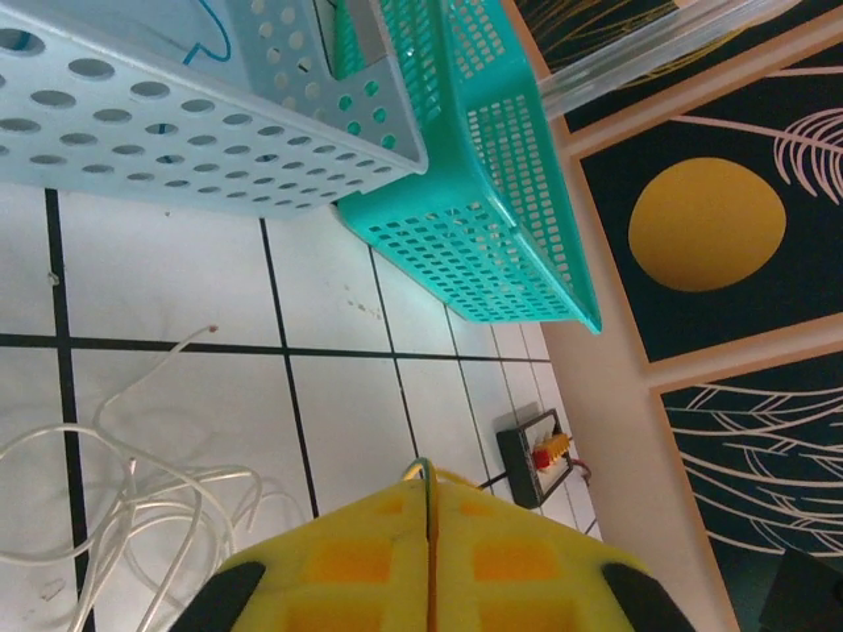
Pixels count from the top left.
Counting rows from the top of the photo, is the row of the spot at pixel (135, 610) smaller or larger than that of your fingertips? larger
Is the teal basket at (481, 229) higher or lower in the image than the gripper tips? higher
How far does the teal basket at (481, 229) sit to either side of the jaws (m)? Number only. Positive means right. 0.034
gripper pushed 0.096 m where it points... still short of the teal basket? yes
